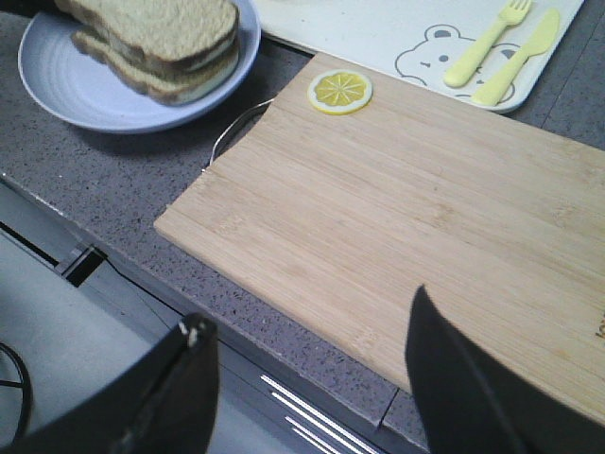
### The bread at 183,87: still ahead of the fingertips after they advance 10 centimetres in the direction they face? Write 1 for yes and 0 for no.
1

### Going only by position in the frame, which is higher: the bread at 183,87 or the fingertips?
The bread at 183,87

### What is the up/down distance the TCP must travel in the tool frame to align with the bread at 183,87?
Up 3.0 centimetres

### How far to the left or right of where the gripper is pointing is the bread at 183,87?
Left 11.3 centimetres

